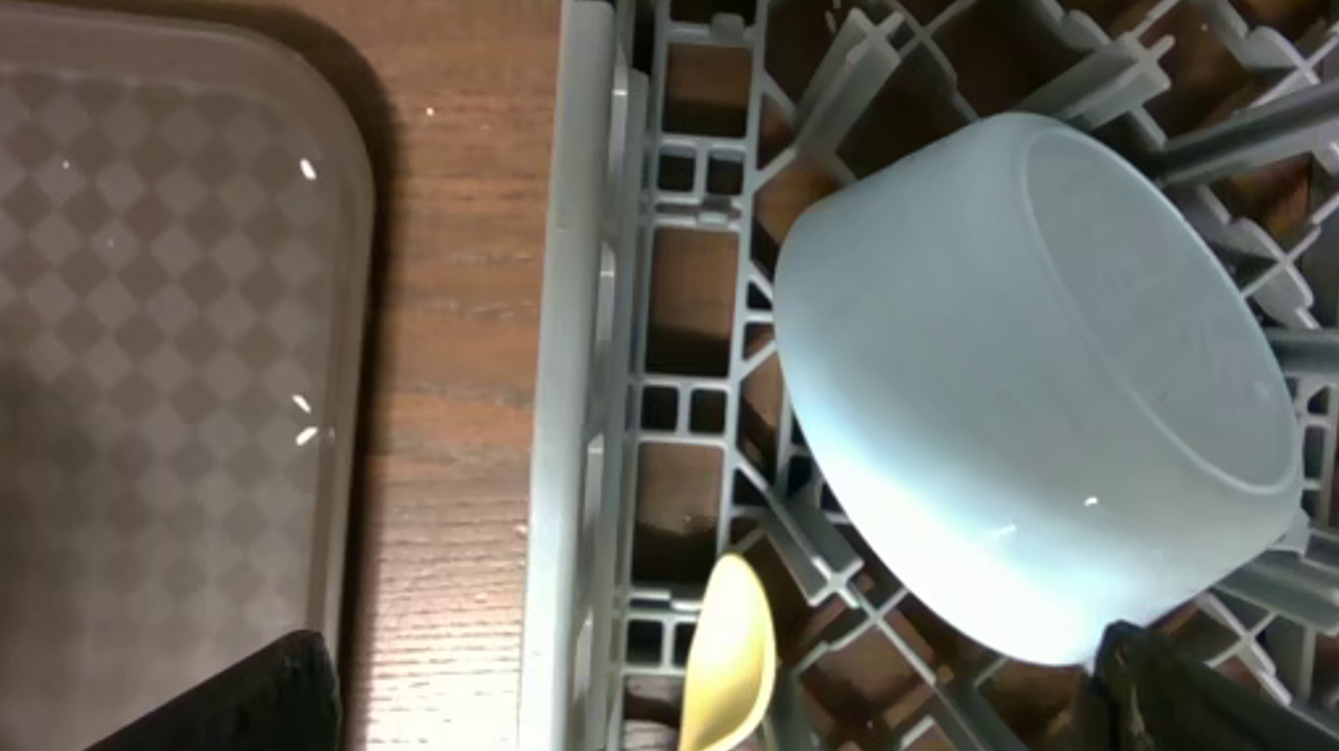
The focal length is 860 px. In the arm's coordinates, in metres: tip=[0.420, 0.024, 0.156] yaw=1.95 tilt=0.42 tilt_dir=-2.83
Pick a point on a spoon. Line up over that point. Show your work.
Spoon: pixel (731, 665)
Where the gripper would land: (681, 503)
Gap right in the picture ≈ 0.013 m
Gap up in the picture ≈ -0.040 m
Picture right, in the arm's axes = (cos(yaw), sin(yaw)) = (cos(1.95), sin(1.95)) = (-0.370, 0.929)
Picture up, in the arm's axes = (-sin(yaw), cos(yaw)) = (-0.929, -0.370)
Move = gap right × picture right + gap up × picture up = 0.013 × (-0.370, 0.929) + (-0.040) × (-0.929, -0.370) = (0.032, 0.027) m
Target = tip + move = (0.420, 0.024) + (0.032, 0.027) = (0.452, 0.051) m
Distance to move = √(0.032² + 0.027²) = 0.042 m
Lined up before moving (within 0.02 m)? 0.042 ≥ 0.02, so no
